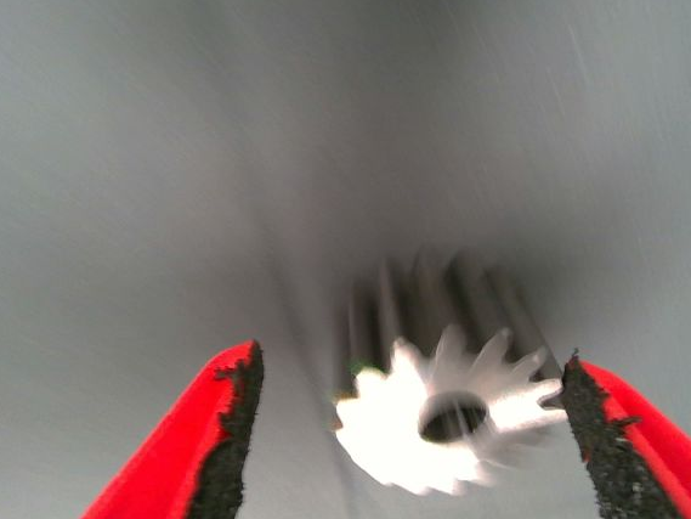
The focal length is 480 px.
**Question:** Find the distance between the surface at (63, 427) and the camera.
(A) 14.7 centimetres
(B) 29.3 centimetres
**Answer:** (A) 14.7 centimetres

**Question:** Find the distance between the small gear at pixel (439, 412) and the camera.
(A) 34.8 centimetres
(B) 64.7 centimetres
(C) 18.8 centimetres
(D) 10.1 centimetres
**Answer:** (D) 10.1 centimetres

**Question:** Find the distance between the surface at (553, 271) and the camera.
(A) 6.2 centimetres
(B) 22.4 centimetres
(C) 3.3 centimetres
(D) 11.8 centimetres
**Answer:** (D) 11.8 centimetres

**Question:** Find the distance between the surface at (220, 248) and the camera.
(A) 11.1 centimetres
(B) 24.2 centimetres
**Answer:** (A) 11.1 centimetres

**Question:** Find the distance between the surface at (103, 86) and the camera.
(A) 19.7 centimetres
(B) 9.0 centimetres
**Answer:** (B) 9.0 centimetres

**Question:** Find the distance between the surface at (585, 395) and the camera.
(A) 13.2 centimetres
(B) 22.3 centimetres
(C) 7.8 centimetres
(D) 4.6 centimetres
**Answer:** (C) 7.8 centimetres

